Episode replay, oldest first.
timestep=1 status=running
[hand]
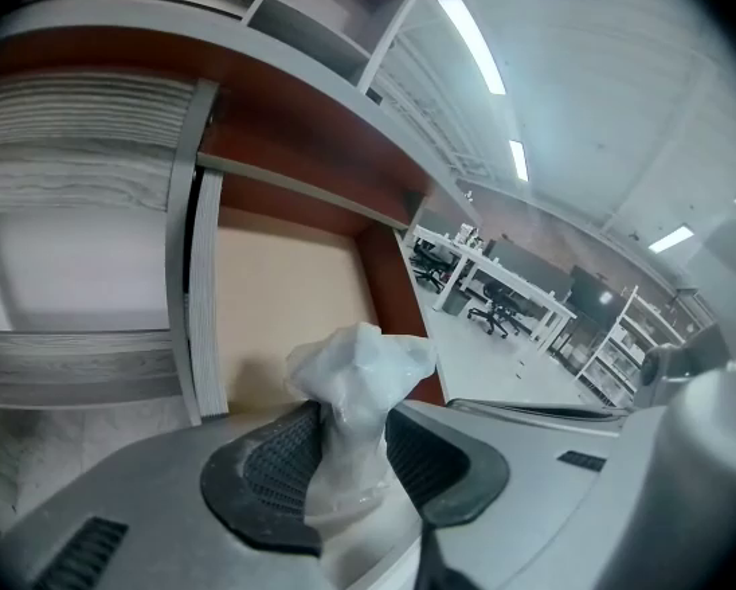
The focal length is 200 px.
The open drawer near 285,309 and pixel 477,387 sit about 1637 mm from each other.
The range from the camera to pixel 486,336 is 2368 mm.
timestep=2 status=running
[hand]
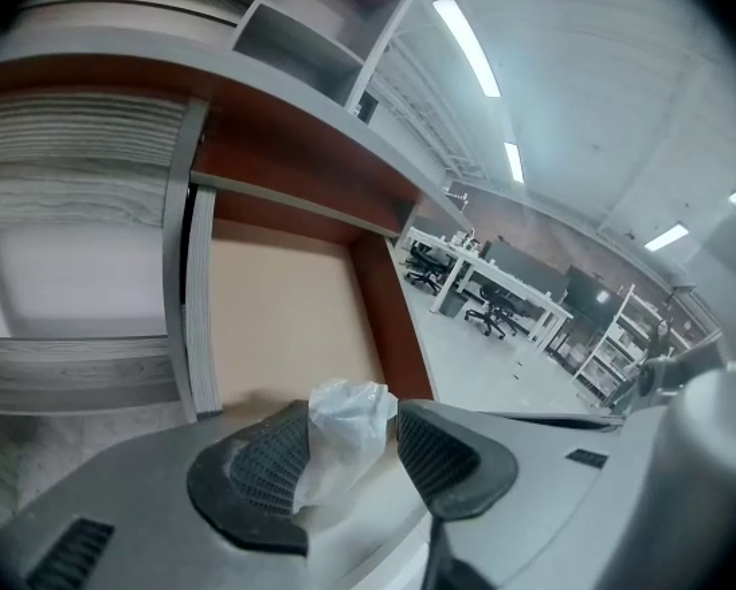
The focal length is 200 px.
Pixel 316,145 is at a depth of 122 mm.
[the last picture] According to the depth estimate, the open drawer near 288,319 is 169 mm from the camera.
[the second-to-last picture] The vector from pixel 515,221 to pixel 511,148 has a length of 1655 mm.
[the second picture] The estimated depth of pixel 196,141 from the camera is 72 mm.
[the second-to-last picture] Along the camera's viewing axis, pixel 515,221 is 3901 mm out.
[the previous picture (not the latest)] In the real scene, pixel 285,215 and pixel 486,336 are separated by 2766 mm, point to point.
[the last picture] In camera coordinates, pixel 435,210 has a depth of 206 mm.
